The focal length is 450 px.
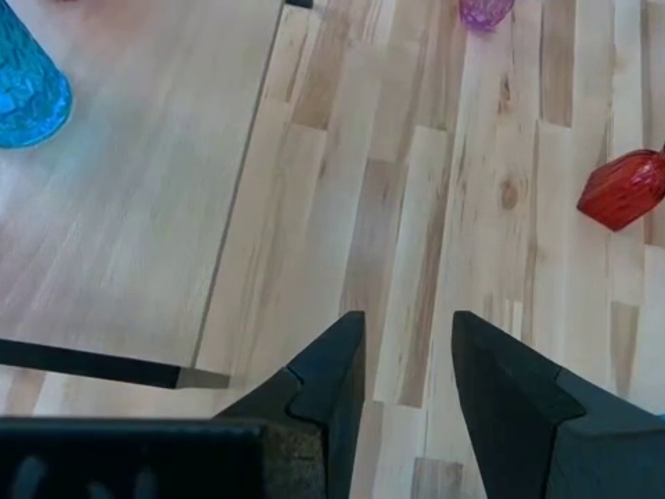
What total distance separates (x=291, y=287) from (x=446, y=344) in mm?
152

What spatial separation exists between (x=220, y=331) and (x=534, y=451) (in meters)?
0.36

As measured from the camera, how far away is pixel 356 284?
0.42m

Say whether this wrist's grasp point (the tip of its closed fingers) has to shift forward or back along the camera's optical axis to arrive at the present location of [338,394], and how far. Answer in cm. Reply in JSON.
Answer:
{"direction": "back", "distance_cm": 4.2}

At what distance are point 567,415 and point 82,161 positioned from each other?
29.3 centimetres

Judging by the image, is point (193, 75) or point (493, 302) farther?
point (493, 302)

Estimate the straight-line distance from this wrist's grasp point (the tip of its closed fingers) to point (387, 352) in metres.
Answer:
0.30

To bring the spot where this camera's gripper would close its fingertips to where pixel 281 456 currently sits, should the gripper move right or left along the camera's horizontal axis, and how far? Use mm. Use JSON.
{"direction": "left", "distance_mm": 25}

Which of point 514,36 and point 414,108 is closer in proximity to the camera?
point 414,108

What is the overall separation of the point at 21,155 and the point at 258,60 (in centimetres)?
15.2

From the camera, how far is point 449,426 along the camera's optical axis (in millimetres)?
388

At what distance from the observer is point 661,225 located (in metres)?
0.46

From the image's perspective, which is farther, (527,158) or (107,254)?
(527,158)

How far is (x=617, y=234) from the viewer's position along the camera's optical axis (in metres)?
0.45

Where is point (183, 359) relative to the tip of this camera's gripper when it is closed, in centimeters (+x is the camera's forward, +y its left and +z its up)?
(14.3, 10.0, -4.0)

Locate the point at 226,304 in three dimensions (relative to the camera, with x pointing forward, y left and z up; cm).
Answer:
(40.6, 9.2, -4.8)

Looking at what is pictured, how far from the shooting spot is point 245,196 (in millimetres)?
435

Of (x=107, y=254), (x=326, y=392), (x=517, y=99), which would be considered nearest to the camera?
(x=326, y=392)

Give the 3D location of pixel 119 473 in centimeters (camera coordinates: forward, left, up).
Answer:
(3.7, 1.7, -1.8)

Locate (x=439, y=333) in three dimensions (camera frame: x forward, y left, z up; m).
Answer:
(0.410, -0.100, -0.078)

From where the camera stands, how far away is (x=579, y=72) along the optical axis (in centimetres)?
50.4

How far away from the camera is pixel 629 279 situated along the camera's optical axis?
0.44 metres

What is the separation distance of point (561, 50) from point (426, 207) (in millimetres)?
274

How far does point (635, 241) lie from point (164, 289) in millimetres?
458

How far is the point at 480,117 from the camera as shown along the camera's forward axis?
477 mm

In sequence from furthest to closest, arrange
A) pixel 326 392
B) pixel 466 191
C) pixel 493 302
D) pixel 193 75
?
pixel 466 191 > pixel 493 302 > pixel 193 75 > pixel 326 392

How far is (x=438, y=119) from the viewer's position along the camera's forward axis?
0.47 meters
